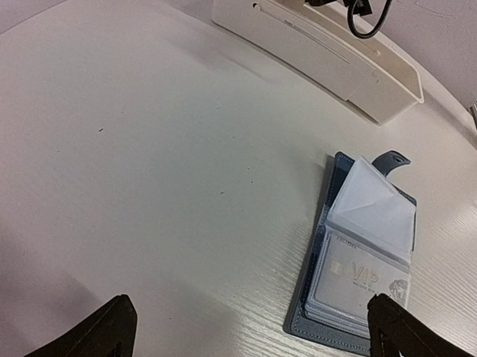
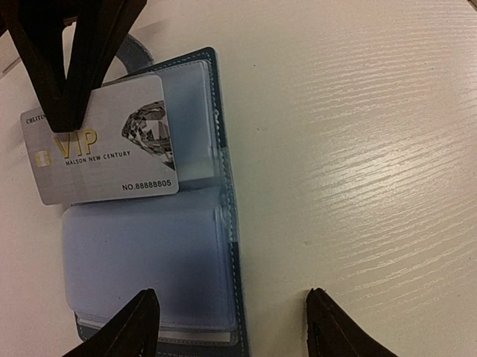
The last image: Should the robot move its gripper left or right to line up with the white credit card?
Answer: Left.
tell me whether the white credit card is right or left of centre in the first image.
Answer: Right.
